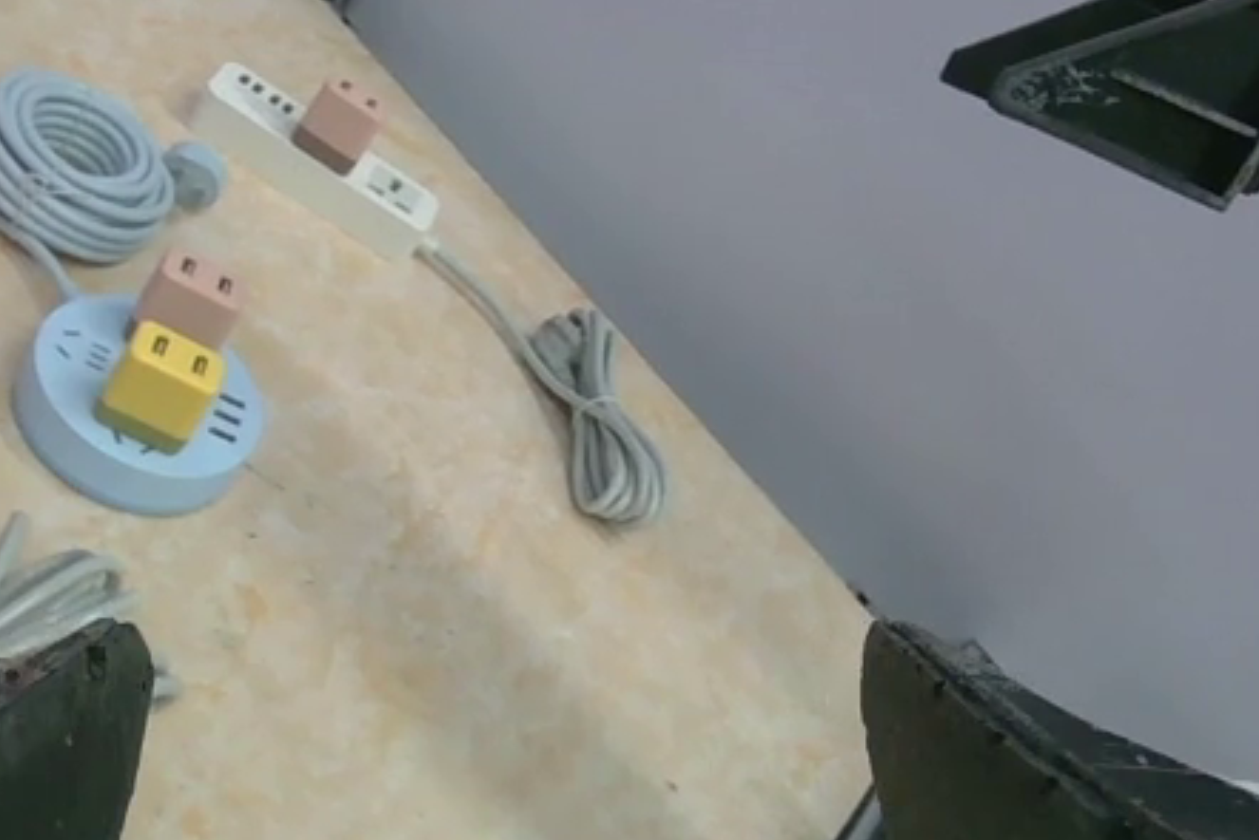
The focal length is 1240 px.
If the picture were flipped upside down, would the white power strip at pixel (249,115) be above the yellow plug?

no

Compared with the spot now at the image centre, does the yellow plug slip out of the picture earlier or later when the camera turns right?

earlier

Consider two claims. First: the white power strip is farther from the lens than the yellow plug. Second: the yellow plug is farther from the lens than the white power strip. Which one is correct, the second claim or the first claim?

the first claim

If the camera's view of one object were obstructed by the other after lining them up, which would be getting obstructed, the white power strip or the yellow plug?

the white power strip

